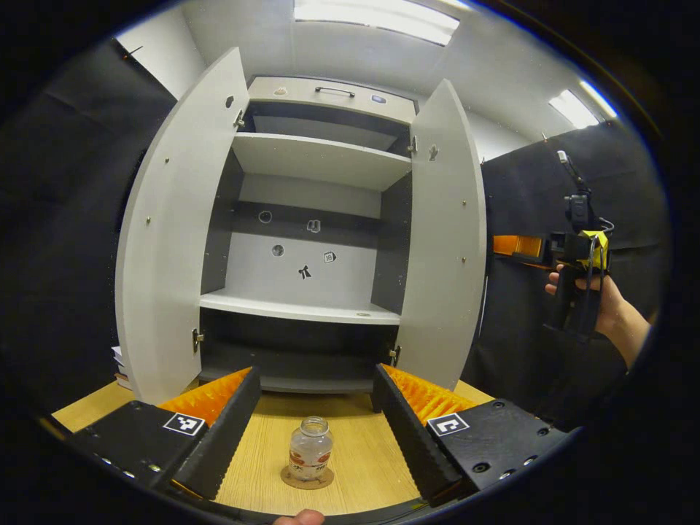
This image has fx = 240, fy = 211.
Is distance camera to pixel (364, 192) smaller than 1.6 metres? yes
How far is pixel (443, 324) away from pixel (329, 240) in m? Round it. 0.46
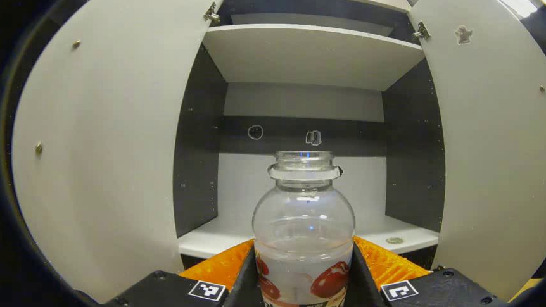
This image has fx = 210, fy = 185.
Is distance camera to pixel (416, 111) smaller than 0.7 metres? yes
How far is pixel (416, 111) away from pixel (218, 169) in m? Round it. 0.51
